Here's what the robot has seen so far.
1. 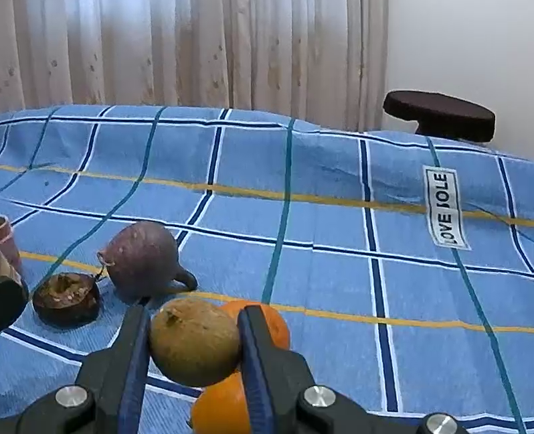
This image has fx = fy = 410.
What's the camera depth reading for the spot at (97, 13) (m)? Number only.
1.079
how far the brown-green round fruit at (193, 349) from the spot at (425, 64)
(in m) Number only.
2.586
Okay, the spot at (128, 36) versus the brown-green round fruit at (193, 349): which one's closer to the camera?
brown-green round fruit at (193, 349)
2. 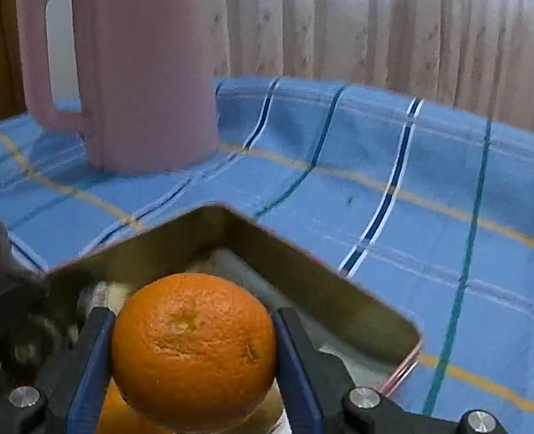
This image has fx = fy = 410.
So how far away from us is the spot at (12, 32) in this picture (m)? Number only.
0.787
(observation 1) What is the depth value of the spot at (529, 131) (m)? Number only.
2.037
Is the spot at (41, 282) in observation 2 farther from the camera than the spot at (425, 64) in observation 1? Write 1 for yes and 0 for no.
0
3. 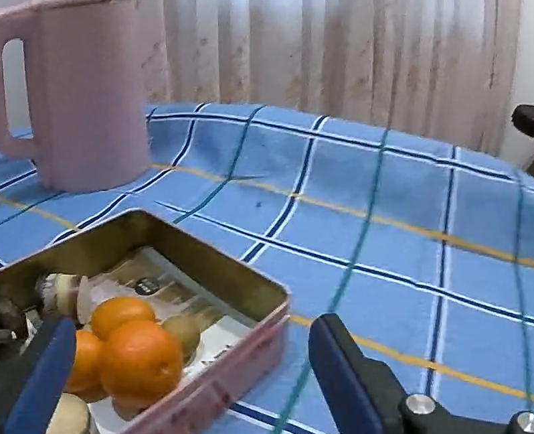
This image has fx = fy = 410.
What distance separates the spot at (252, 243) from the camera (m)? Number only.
0.349
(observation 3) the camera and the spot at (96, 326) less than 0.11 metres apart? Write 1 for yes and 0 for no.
0
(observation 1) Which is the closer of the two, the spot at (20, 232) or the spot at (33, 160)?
spot at (20, 232)
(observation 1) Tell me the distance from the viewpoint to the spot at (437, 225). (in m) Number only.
0.367
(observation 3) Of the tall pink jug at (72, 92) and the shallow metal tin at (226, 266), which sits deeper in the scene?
tall pink jug
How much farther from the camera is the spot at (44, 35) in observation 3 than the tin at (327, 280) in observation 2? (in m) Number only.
0.135
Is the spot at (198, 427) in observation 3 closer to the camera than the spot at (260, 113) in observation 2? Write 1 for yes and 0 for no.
1
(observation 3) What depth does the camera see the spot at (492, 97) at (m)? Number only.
2.029
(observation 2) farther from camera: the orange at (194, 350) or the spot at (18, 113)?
spot at (18, 113)
